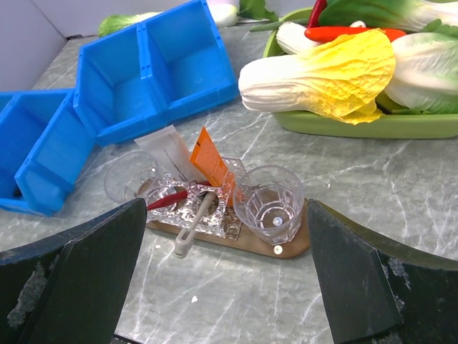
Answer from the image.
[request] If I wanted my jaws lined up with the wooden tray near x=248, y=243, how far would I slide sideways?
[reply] Right by 2.5 cm
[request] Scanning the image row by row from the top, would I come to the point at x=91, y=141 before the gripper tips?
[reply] Yes
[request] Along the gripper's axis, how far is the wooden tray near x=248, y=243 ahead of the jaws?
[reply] 9.5 cm
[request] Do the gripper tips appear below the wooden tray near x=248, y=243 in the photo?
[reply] No
